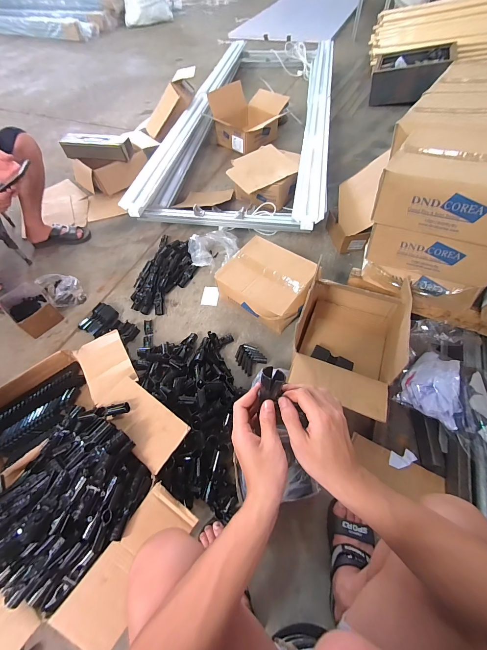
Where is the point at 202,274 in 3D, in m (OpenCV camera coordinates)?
(-0.180, -0.224, 1.217)

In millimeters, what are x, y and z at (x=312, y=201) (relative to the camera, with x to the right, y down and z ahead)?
(284, -506, 1129)

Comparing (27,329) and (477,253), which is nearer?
(477,253)

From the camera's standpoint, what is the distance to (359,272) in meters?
0.955

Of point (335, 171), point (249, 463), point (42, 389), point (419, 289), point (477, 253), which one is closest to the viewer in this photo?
point (249, 463)

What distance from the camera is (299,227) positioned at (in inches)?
44.47

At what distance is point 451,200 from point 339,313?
483 millimetres

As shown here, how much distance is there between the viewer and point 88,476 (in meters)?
0.606

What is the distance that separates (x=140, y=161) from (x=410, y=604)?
1.949 m

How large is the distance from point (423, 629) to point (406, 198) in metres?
0.774

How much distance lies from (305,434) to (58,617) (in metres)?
0.662

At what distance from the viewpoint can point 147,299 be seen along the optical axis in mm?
1126

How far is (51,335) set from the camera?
1091 millimetres

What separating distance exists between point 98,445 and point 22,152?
3.657 ft

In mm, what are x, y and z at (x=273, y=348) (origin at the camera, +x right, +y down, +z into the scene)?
(108, 85, 1006)

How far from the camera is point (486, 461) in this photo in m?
0.696

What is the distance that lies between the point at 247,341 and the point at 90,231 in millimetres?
1025

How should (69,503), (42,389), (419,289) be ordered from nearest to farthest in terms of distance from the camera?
(69,503) < (419,289) < (42,389)

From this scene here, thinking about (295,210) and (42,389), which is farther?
(295,210)

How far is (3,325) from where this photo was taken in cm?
111.1

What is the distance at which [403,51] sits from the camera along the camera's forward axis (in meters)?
1.936

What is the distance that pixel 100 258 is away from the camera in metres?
1.301

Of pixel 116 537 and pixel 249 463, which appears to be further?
pixel 116 537
